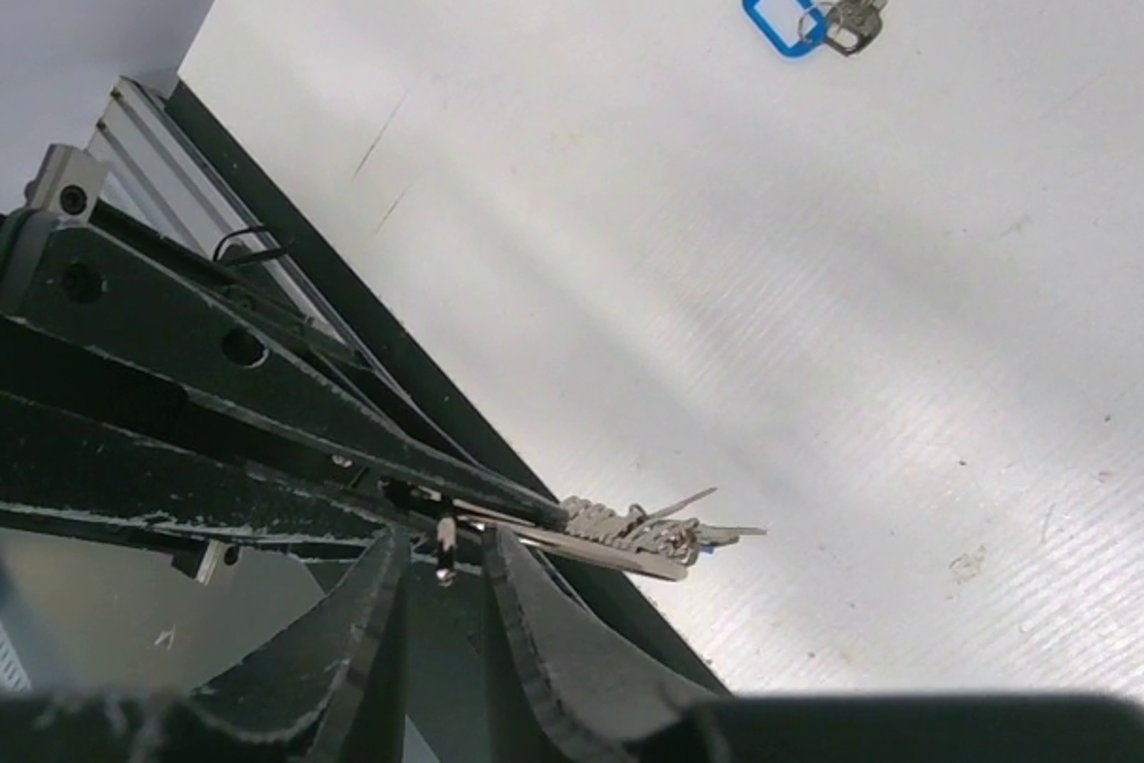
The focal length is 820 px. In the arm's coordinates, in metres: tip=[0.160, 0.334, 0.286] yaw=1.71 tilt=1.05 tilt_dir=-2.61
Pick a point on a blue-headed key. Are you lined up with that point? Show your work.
Blue-headed key: at (781, 19)
Spot straight below the gripper: (590, 523)
Gap right in the image ≈ 0.008 m
Gap up in the image ≈ 0.224 m
Image right, in the arm's axes = (cos(yaw), sin(yaw)) = (cos(1.71), sin(1.71)) = (-0.139, 0.990)
Image up, in the arm's axes = (-sin(yaw), cos(yaw)) = (-0.990, -0.139)
Move = gap right × image right + gap up × image up = 0.008 × (-0.139, 0.990) + 0.224 × (-0.990, -0.139) = (-0.223, -0.023) m
Goal = tip + move = (0.160, 0.334) + (-0.223, -0.023) = (-0.063, 0.311) m
Length of the move = √((-0.223)² + (-0.023)²) = 0.224 m
Lined up (within 0.02 m)? 0.224 ≥ 0.02, so no
